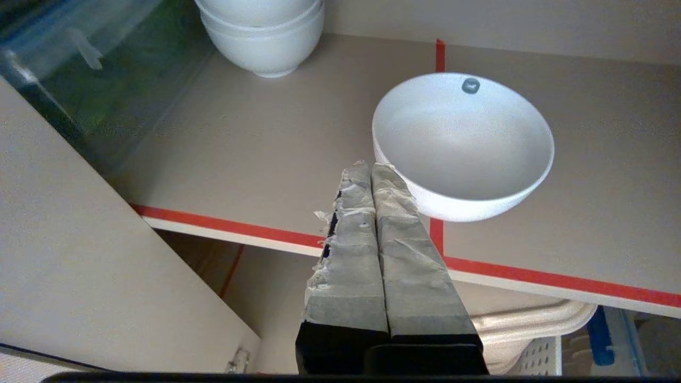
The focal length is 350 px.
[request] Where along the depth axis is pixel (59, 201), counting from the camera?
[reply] 19.7 cm
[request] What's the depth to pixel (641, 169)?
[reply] 28.2 cm
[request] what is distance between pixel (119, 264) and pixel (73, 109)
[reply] 11.3 cm
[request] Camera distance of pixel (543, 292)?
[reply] 23.8 cm
